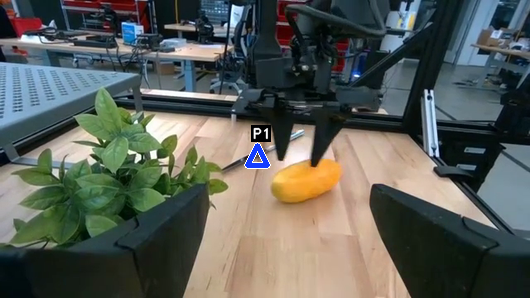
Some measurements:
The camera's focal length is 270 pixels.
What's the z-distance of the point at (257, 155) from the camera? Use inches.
approximately 19.1 in
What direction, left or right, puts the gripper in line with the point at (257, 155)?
left
